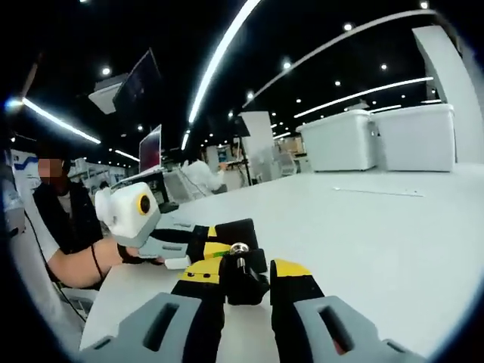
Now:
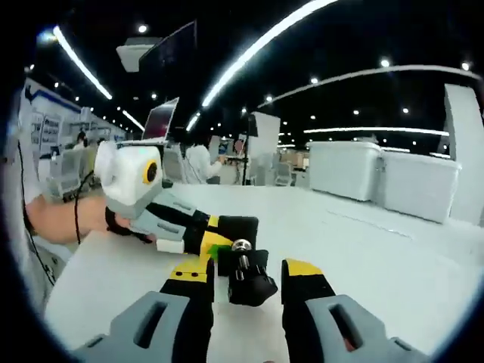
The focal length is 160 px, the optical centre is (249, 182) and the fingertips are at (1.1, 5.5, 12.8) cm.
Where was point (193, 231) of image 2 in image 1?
[195, 244]
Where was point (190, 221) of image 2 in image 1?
[191, 236]
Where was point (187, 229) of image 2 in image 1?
[189, 245]
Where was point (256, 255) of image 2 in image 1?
[253, 256]
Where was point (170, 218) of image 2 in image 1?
[173, 238]
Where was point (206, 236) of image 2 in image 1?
[206, 247]
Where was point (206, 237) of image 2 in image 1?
[206, 247]
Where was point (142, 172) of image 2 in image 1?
[136, 207]
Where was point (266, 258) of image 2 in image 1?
[263, 257]
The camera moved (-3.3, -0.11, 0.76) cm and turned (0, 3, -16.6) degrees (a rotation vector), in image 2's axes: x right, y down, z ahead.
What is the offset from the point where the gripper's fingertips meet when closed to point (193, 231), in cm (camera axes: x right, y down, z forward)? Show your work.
Same point in image 1: (195, 244)
Lens distortion: too large to triangulate
Estimated depth: about 16.6 cm
Right of the camera: about -6.4 cm
Down from the camera: about 5.5 cm
Offset = (right, down, depth) - fingertips = (-6.4, 5.5, 16.6) - (1.1, 5.5, 12.8) = (-7.5, 0.0, 3.8) cm
Between the fingers? no
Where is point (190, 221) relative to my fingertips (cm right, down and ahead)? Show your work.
Same point in image 1: (191, 236)
Lens distortion: too large to triangulate
Estimated depth: about 18.0 cm
Right of the camera: about -7.1 cm
Down from the camera: about 4.7 cm
Offset = (right, down, depth) - fingertips = (-7.1, 4.7, 18.0) - (1.1, 5.5, 12.8) = (-8.2, -0.8, 5.2) cm
Between the fingers? no
